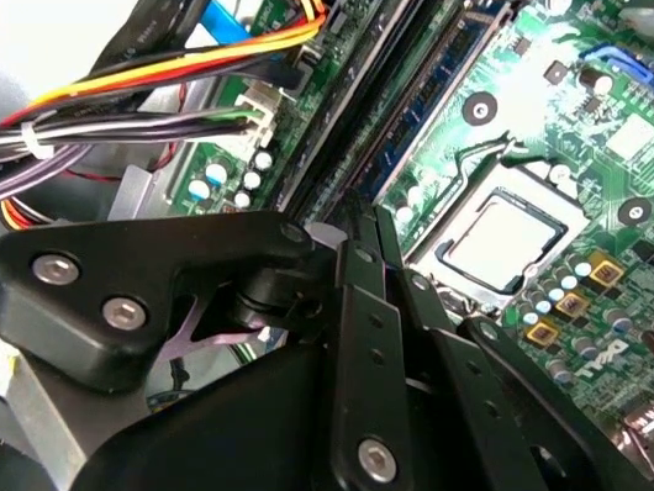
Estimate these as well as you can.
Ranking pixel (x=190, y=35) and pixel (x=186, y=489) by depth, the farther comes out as pixel (x=190, y=35).
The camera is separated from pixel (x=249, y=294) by 11.2 cm.
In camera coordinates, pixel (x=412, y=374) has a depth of 10.3 cm.
